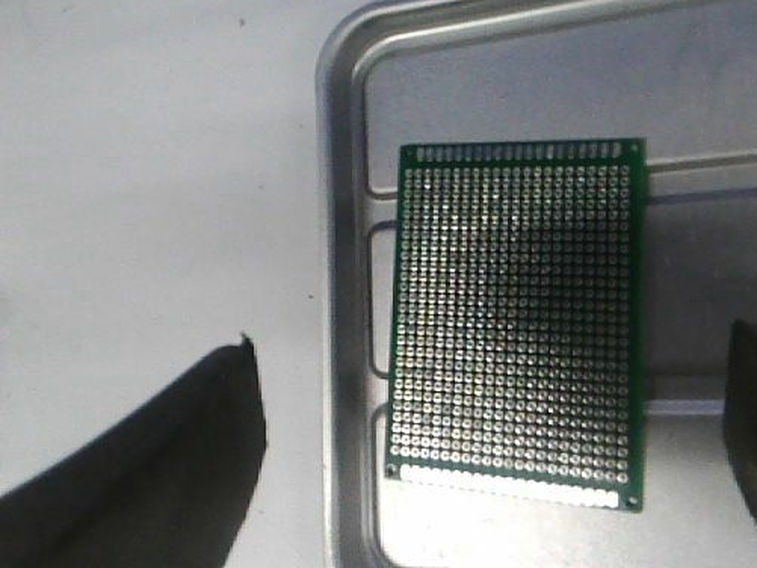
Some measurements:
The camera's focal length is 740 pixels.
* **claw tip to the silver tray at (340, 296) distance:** 8 centimeters
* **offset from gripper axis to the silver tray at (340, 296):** 4 centimeters to the left, 2 centimeters down
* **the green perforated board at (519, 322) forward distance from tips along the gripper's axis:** 5 centimeters
